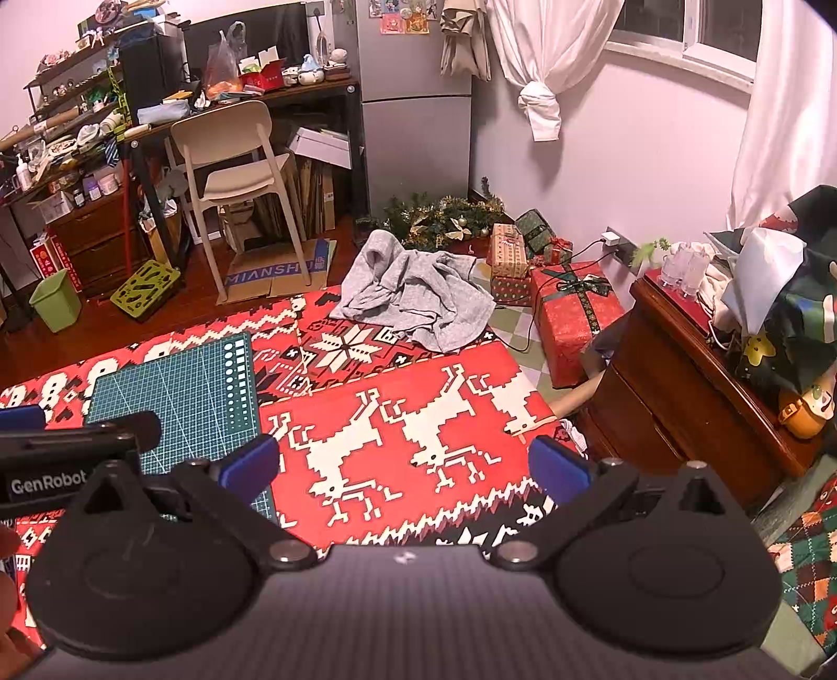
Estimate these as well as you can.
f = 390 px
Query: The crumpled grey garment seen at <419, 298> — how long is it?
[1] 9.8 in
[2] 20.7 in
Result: [1] 9.8 in
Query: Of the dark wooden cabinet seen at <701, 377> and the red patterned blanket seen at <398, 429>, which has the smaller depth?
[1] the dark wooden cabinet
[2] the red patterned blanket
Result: [2] the red patterned blanket
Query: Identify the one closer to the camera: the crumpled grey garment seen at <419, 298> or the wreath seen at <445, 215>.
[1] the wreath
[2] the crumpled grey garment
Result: [2] the crumpled grey garment
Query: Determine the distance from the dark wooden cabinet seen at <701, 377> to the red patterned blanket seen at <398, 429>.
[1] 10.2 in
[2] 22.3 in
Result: [2] 22.3 in
